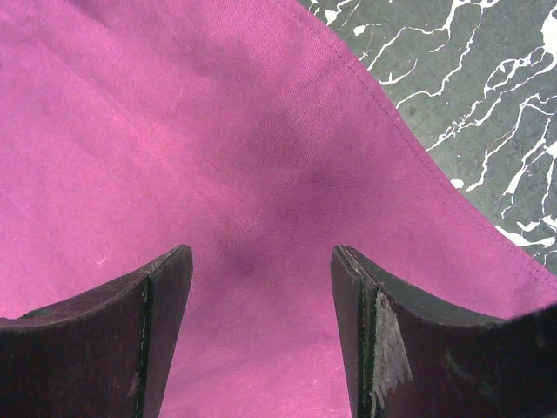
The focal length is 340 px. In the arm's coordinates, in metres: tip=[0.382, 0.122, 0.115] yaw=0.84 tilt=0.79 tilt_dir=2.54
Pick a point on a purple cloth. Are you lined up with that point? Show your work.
Purple cloth: at (221, 128)
Where the gripper would land if it went straight down: (274, 231)
Gap right in the picture: about -0.027 m
Gap up in the picture: about 0.059 m
Picture right, in the arm's axes = (cos(yaw), sin(yaw)) = (cos(0.84), sin(0.84)) = (0.667, 0.745)
Picture up, in the arm's axes = (-sin(yaw), cos(yaw)) = (-0.745, 0.667)
Move = gap right * picture right + gap up * picture up = -0.027 * (0.667, 0.745) + 0.059 * (-0.745, 0.667) = (-0.062, 0.019) m
New position = tip + move = (0.382, 0.122) + (-0.062, 0.019) = (0.320, 0.141) m
Distance to move = sqrt((-0.062)^2 + 0.019^2) = 0.065 m
Lined up (within 0.02 m)? 0.065 >= 0.02, so no
